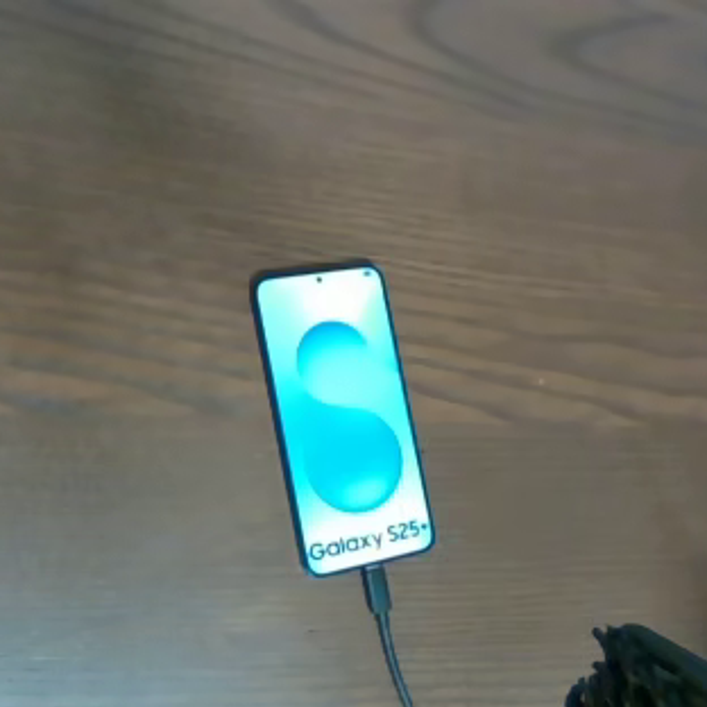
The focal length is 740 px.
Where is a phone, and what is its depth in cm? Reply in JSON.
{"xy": [322, 304], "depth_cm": 39.1}
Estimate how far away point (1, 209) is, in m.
0.356
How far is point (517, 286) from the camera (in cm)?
44.0
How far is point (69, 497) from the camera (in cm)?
35.0
